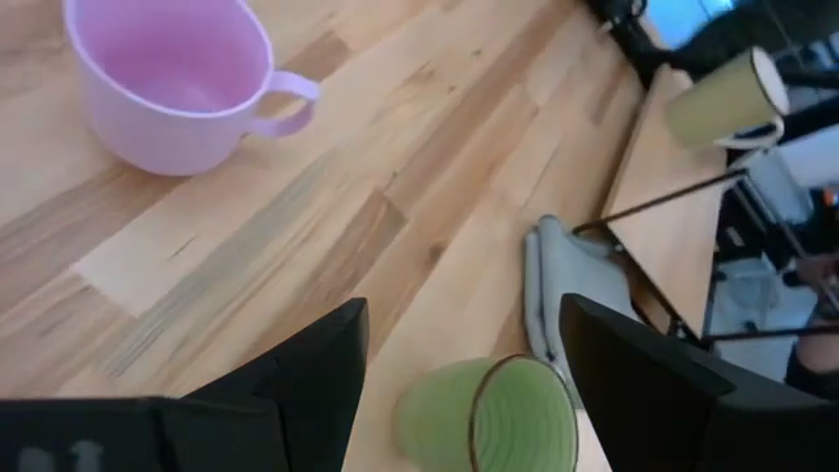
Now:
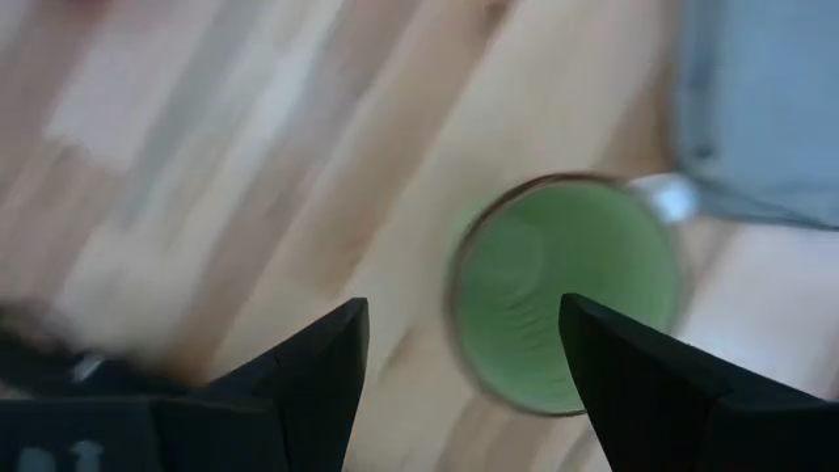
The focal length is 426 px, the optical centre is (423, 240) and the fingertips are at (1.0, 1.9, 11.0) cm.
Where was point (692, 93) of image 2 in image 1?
[540, 319]
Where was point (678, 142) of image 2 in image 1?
[536, 347]
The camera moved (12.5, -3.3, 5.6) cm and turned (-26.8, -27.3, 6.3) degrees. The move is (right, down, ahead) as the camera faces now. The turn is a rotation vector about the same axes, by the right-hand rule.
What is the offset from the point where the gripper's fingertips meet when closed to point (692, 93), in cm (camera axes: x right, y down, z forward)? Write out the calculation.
In image 1: (540, 319)
Lens distortion: small
Without the rotation = (540, 319) rotated by (26.8, 27.3, -6.3) degrees = (829, 70)
Parallax in x = 829 - 692 = 137 px
Pixels from centre = 829 - 423 = 406 px
Depth = (focal length * move right - pixels from centre * move ahead) / parallax = (426 * 12.5 - 406 * 5.6) / 137 = (5325 - 2273.6) / 137 = 3051.4 / 137 = 22.3 cm
Right of the camera ≈ 14.3 cm
Down from the camera ≈ -7.8 cm
Offset = (right, down, depth) - fingertips = (14.3, -7.8, 22.3) - (1.0, 1.9, 11.0) = (13.3, -9.7, 11.3) cm
Between the fingers? no
